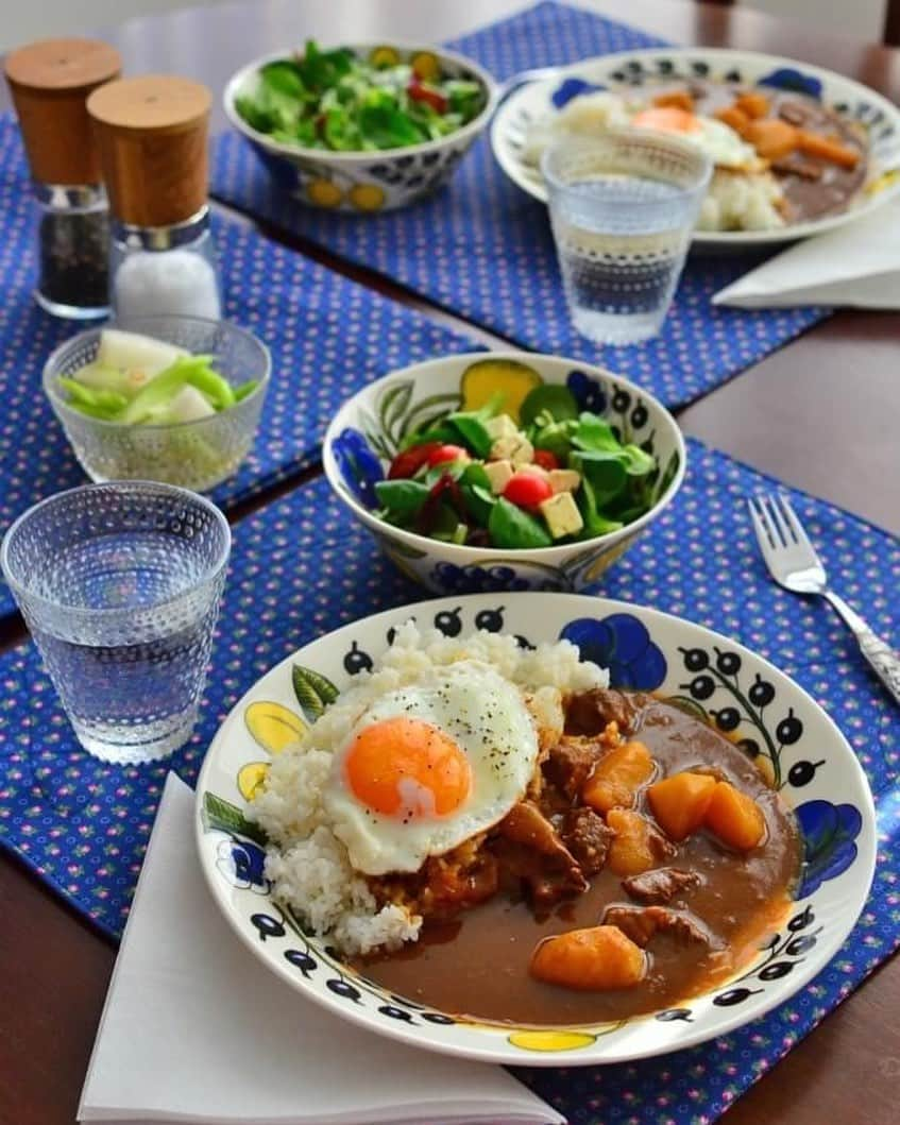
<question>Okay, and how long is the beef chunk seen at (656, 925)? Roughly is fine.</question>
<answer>4 centimeters</answer>
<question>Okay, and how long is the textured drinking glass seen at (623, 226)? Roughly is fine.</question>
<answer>11 centimeters</answer>
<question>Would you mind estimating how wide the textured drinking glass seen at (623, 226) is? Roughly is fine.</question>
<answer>7 centimeters</answer>
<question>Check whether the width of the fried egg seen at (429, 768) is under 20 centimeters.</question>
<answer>Yes</answer>
